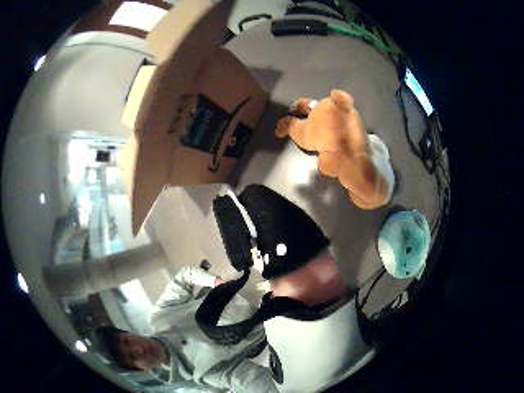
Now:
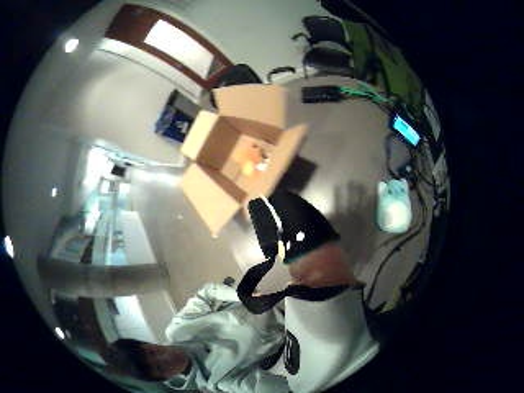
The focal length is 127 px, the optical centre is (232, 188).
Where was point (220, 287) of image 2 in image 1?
[197, 272]
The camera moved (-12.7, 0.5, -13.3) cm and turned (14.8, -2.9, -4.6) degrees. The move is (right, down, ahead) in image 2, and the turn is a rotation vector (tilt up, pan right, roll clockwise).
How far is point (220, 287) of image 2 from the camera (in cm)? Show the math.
Match in image 1: (197, 272)
Lens distortion: too large to triangulate
Estimated depth ≈ 55.7 cm
